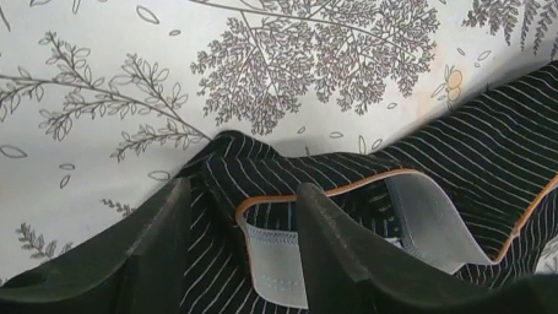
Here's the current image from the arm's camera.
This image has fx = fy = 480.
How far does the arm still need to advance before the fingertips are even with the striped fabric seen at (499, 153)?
6.8cm
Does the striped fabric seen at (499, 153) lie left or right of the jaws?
right
